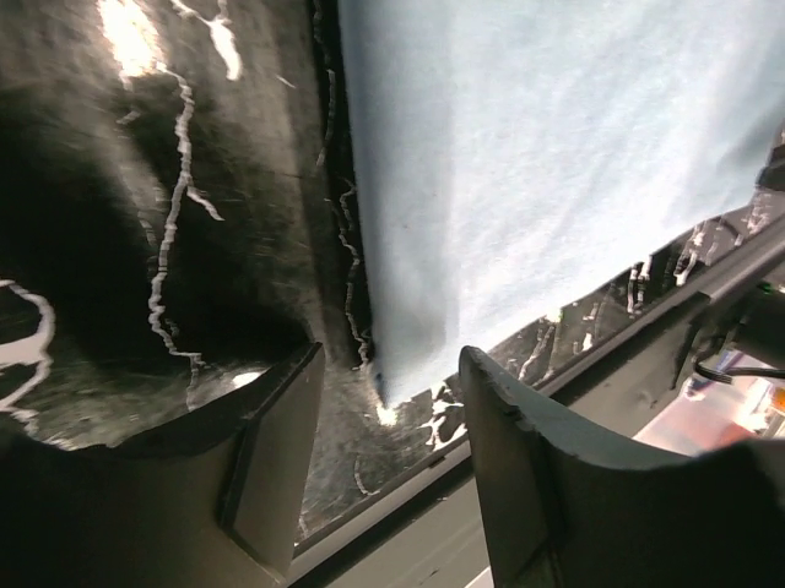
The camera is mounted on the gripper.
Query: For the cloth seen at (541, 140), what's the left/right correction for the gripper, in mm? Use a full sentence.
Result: In the left-right direction, the cloth seen at (541, 140) is displaced from the claw by 48 millimeters to the right.
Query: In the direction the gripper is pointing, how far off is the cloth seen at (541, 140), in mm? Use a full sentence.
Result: In the pointing direction, the distance still to close between the jaws and the cloth seen at (541, 140) is 53 millimeters.
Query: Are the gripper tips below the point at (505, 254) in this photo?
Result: Yes.
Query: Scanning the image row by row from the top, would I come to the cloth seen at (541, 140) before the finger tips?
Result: Yes.
